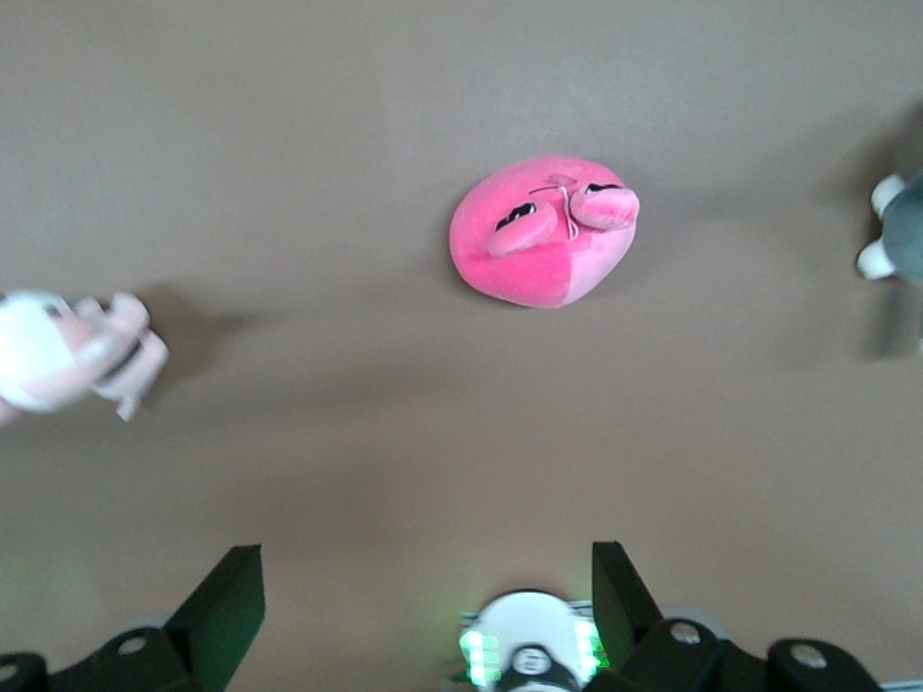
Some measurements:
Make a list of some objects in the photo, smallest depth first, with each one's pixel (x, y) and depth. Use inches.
- pink plush toy: [535, 232], 18.1 in
- pink plush toy: [54, 353], 21.0 in

